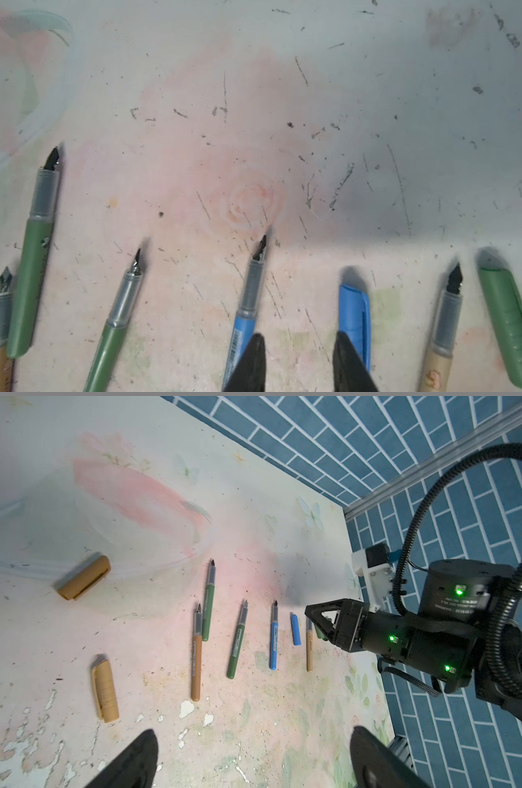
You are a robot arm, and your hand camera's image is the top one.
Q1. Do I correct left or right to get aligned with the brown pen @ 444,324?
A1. Right.

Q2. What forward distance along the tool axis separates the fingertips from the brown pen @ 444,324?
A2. 1.4 inches.

